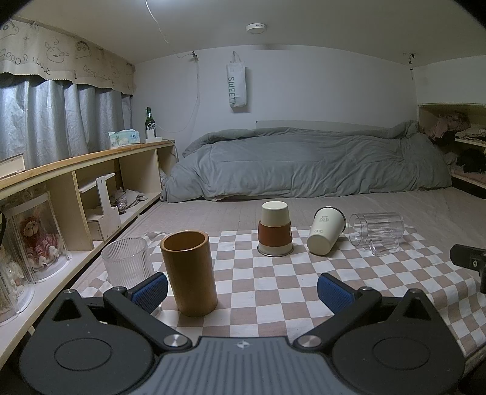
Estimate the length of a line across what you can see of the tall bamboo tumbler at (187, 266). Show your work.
Actual span ≈ 13.5 cm
Edges: (182, 230), (195, 316)
Apparent span = √((195 - 182)² + (316 - 230)²) = 87 px
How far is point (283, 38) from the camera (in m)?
1.099
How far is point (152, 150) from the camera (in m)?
1.138
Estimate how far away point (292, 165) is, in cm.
114.8
